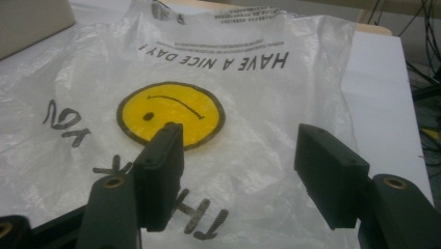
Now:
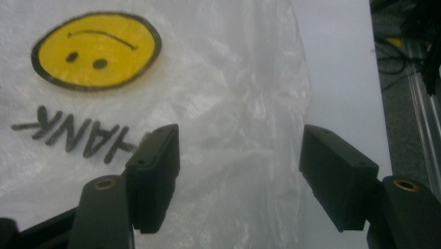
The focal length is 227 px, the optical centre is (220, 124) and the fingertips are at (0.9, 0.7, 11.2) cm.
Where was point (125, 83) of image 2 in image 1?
[190, 148]
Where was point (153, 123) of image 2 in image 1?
[212, 191]
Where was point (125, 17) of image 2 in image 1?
[196, 90]
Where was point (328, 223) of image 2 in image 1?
out of view
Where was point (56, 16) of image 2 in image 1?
[142, 81]
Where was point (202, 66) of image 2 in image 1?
[259, 146]
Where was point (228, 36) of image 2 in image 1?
[285, 123]
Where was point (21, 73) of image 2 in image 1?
[107, 124]
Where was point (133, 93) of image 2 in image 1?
[196, 159]
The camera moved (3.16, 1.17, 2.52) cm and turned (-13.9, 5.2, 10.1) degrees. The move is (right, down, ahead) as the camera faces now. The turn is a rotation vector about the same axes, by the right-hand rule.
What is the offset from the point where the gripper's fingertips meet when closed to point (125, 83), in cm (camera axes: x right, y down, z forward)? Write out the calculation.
In image 1: (190, 148)
Lens distortion: small
Without the rotation = (190, 148) rotated by (13.9, -5.2, -10.1) degrees = (169, 100)
Parallax in x = 169 - 125 = 44 px
Pixels from centre = 169 - 220 = -51 px
Depth = (focal length * move right - pixels from centre * move ahead) / parallax = (227 * 3.16 - (-51) * 2.52) / 44 = (717.32 - (-128.52)) / 44 = 845.84 / 44 = 19.2 cm
Right of the camera = (x - centre x) * depth / focal length = (125 - 220) * 19.2 / 227 = -8.0 cm
Down from the camera = (y - centre y) * depth / focal length = (83 - 124) * 19.2 / 227 = -3.5 cm
Offset = (right, down, depth) - fingertips = (-8.0, -3.5, 19.2) - (0.9, 0.7, 11.2) = (-8.9, -4.2, 8.0) cm
If I closed now, would that point be between the fingertips? no
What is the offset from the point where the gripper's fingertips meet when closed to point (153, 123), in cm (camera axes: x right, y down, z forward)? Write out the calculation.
In image 1: (212, 191)
Lens distortion: small
Without the rotation = (212, 191) rotated by (13.9, -5.2, -10.1) degrees = (199, 137)
Parallax in x = 199 - 153 = 46 px
Pixels from centre = 199 - 220 = -21 px
Depth = (focal length * move right - pixels from centre * move ahead) / parallax = (227 * 3.16 - (-21) * 2.52) / 46 = (717.32 - (-52.92)) / 46 = 770.24 / 46 = 16.7 cm
Right of the camera = (x - centre x) * depth / focal length = (153 - 220) * 16.7 / 227 = -4.9 cm
Down from the camera = (y - centre y) * depth / focal length = (123 - 124) * 16.7 / 227 = -0.1 cm
Offset = (right, down, depth) - fingertips = (-4.9, -0.1, 16.7) - (0.9, 0.7, 11.2) = (-5.8, -0.8, 5.5) cm
If I closed now, would that point be between the fingertips? no
